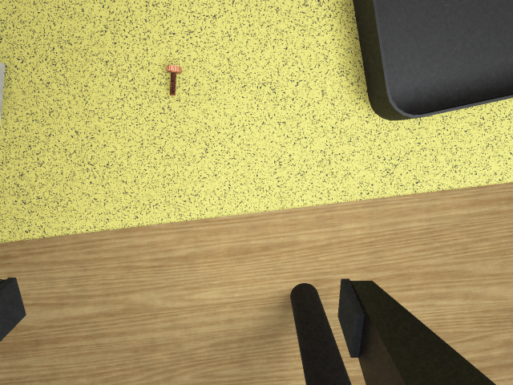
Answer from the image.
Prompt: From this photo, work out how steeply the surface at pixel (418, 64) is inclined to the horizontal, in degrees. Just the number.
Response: 0

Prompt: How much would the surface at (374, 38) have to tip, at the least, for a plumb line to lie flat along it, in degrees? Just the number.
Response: 1

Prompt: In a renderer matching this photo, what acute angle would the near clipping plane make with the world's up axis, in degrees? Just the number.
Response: 81

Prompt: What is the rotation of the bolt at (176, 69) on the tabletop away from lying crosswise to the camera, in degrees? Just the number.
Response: 85

